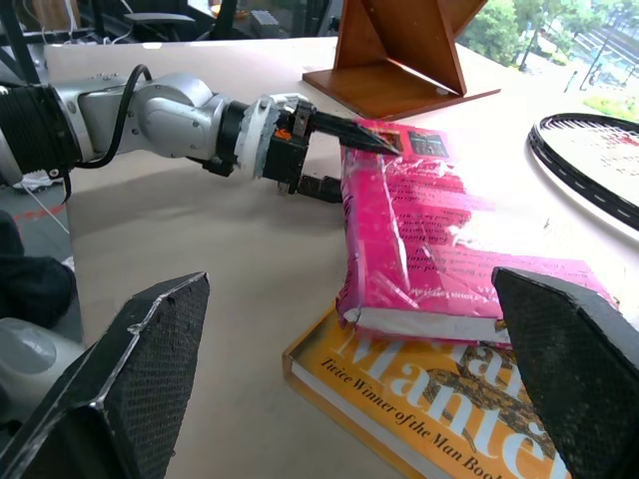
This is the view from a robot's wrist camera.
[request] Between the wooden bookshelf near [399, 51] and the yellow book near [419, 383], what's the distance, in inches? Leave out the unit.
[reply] 22.3
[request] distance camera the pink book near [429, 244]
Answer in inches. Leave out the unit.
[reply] 10.1
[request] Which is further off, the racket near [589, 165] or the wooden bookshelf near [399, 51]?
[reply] wooden bookshelf
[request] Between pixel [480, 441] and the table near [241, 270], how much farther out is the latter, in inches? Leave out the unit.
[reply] 4.0
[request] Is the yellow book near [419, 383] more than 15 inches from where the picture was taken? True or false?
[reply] False
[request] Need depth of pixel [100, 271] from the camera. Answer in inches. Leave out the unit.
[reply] 10.9
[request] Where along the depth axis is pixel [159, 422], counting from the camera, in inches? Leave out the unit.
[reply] 2.8
